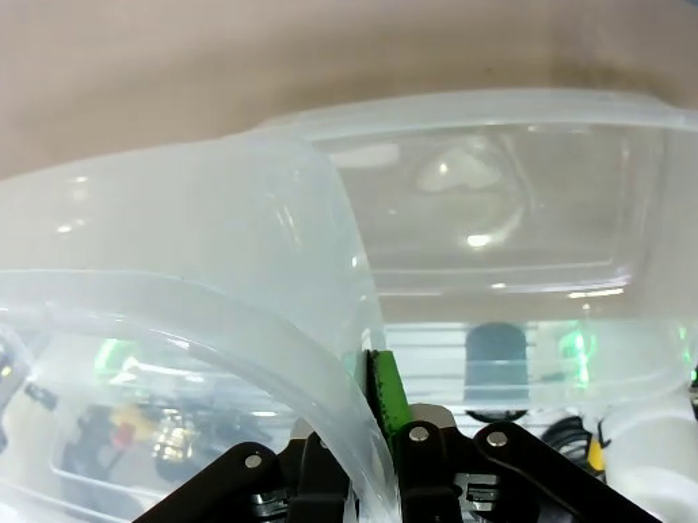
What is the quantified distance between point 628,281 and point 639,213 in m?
0.064

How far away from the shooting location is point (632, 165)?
300mm

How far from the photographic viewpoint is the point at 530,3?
0.255 meters

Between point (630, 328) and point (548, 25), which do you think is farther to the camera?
point (630, 328)

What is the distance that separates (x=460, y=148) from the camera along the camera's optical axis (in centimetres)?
32.2

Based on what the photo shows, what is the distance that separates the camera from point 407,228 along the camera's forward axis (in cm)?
37.0

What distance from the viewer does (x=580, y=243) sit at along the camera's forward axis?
0.345 m

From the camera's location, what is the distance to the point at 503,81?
0.948ft

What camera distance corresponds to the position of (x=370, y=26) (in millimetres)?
285

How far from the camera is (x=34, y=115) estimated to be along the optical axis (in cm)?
37.1

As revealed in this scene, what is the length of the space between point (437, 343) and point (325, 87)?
9.65 inches

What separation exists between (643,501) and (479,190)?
319 mm

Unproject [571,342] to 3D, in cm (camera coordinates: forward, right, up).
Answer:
(40.5, 19.7, -7.1)

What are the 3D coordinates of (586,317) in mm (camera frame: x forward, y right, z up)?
(386, 202, -47)

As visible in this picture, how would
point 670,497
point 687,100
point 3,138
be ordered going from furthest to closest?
point 3,138 → point 670,497 → point 687,100

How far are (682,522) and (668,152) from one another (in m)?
0.314

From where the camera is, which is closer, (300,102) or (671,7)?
(671,7)

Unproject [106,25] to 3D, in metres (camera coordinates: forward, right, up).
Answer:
(0.310, -0.182, 0.178)

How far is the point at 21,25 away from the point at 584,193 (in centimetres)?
46.8

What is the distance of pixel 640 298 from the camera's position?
36.2 centimetres

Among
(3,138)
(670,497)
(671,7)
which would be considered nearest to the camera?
(671,7)

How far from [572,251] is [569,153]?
8.2 centimetres

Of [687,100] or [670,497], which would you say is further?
[670,497]
